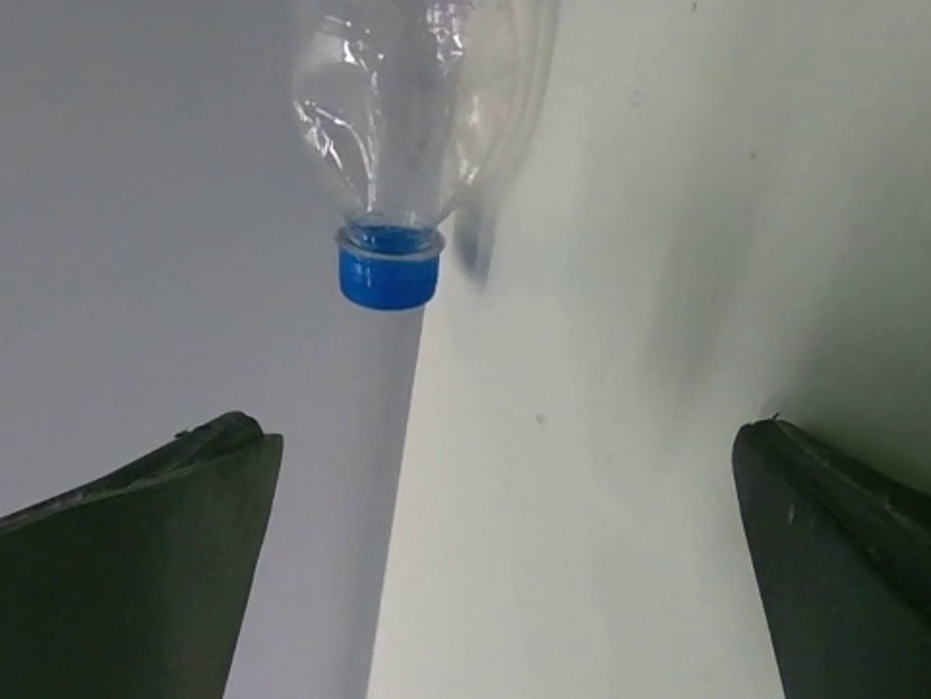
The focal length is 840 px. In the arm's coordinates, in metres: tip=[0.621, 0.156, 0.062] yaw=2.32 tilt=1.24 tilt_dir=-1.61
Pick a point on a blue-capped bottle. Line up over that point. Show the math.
Blue-capped bottle: pixel (417, 31)
Going straight down, the gripper lands at: (694, 406)
Offset right in the image ≈ -0.076 m
Offset up in the image ≈ 0.083 m
Image right, in the arm's axes = (cos(yaw), sin(yaw)) = (cos(2.32), sin(2.32)) = (-0.681, 0.732)
Image up, in the arm's axes = (-sin(yaw), cos(yaw)) = (-0.732, -0.681)
Move = offset right × image right + offset up × image up = -0.076 × (-0.681, 0.732) + 0.083 × (-0.732, -0.681) = (-0.009, -0.112) m
New position = tip + move = (0.621, 0.156) + (-0.009, -0.112) = (0.612, 0.044) m
Distance to move = √((-0.009)² + (-0.112)²) = 0.112 m
Lined up before the move (within 0.02 m)? 0.112 ≥ 0.02, so no
